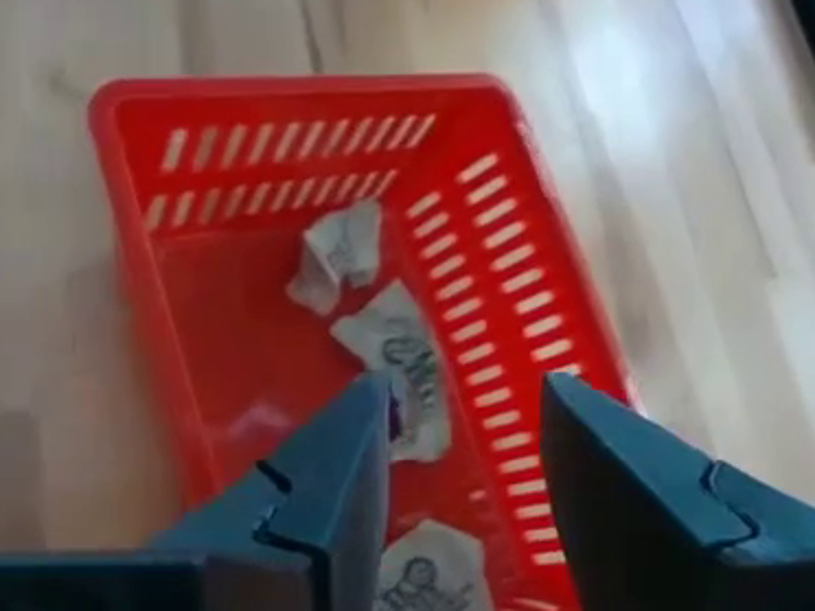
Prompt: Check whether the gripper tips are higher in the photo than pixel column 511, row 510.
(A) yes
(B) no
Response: A

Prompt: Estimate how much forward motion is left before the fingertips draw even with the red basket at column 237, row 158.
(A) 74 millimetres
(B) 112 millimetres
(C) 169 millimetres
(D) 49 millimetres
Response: A

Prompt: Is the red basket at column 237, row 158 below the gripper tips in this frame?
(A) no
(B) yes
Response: A

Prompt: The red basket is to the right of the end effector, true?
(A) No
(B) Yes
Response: A

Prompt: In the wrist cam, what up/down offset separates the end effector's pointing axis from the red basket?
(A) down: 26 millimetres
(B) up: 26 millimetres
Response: B

